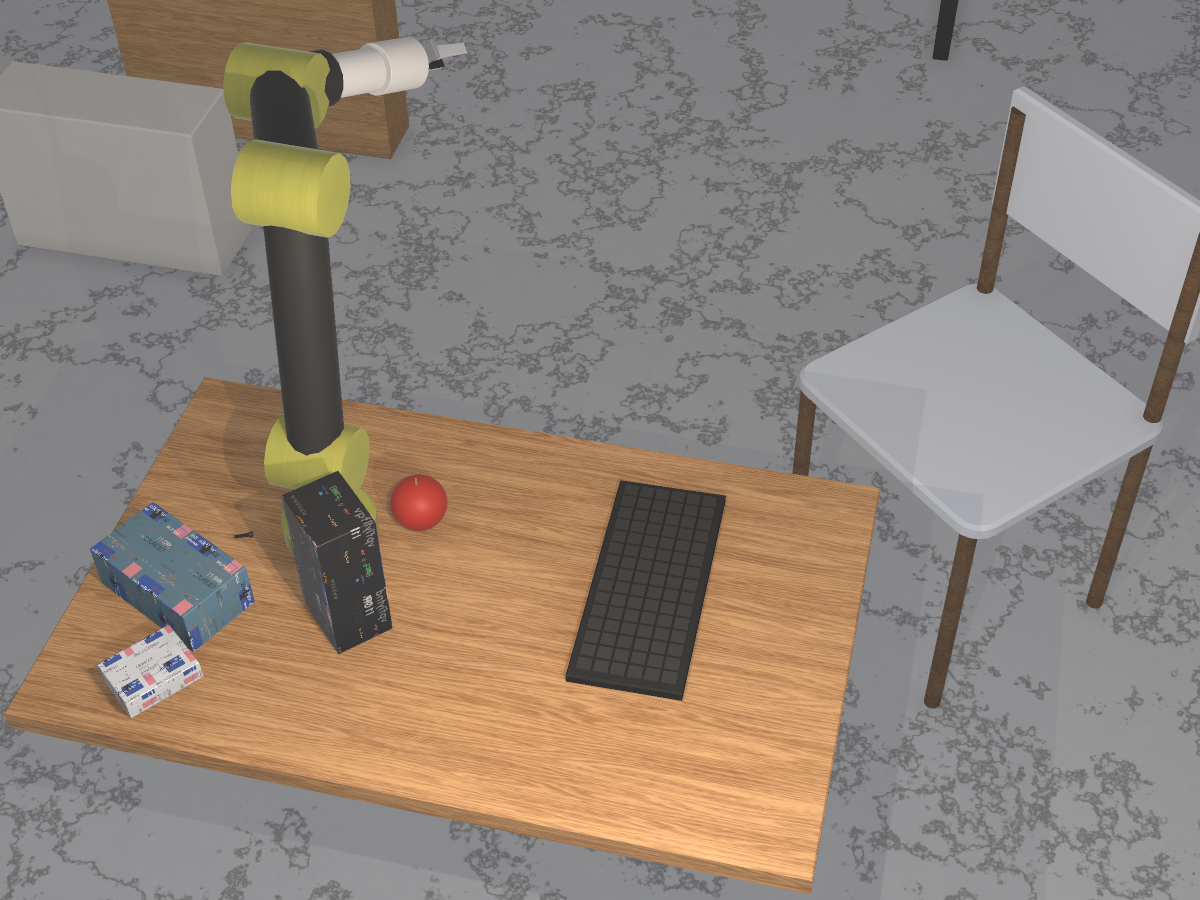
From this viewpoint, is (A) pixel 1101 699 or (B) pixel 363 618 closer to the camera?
(B) pixel 363 618

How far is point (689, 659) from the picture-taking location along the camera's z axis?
1843 millimetres

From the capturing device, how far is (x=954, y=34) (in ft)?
13.967

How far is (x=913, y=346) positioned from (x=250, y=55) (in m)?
1.302

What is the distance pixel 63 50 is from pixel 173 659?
2.870 metres

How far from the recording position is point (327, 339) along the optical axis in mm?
1782

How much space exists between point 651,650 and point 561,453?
33.9 centimetres

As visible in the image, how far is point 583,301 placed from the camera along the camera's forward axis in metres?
3.545

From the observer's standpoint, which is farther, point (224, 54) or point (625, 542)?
point (224, 54)

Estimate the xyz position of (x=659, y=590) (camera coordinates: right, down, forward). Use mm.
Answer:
(68, 160, 1906)

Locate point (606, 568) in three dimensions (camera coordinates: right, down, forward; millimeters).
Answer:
(8, 137, 1930)

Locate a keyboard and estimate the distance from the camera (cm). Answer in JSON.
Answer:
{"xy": [647, 591], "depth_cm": 190.9}

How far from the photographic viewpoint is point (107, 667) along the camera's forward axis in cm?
182.7

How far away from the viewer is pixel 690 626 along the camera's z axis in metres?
1.873

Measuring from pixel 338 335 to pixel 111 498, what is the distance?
0.595 metres

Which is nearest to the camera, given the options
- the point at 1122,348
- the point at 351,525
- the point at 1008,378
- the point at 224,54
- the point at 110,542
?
the point at 351,525

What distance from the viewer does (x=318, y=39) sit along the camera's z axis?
12.189ft

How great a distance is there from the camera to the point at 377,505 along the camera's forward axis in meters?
2.027
